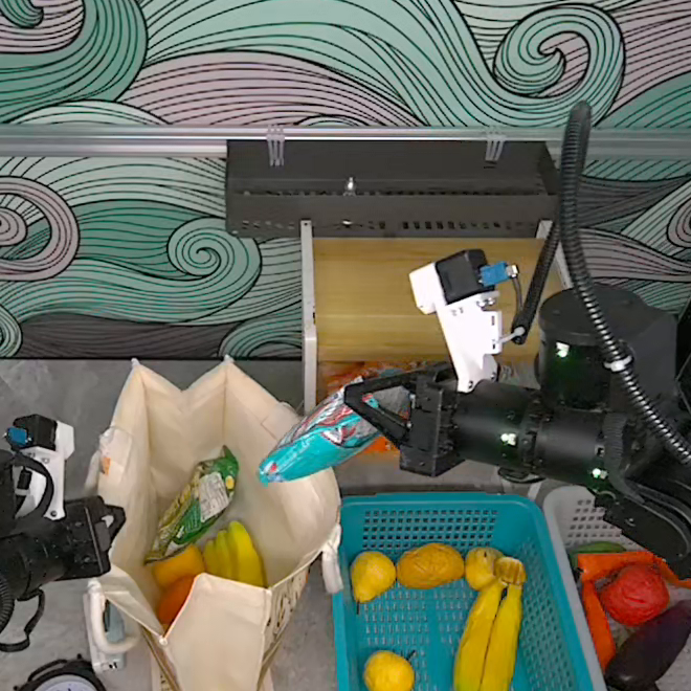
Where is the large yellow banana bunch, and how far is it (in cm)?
(233, 553), 92.5 cm
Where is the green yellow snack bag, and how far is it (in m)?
(205, 495), 0.944 m
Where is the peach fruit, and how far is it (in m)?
(188, 562), 0.932 m
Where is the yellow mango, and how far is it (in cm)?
(428, 565), 93.9 cm
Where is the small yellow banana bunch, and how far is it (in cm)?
(485, 654), 89.2 cm
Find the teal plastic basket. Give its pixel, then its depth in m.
(465, 674), 0.861 m
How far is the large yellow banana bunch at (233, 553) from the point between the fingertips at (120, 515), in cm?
20.9
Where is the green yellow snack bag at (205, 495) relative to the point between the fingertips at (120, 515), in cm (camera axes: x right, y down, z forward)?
6.7, -0.2, 18.8
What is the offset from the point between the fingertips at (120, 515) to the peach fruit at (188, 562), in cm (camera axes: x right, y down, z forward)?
4.7, 7.9, 17.6
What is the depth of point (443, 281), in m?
0.514
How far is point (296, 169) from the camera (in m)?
0.973
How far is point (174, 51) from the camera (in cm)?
90.5
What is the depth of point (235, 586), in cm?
67.0
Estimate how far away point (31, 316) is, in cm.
120.1
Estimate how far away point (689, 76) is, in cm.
92.1
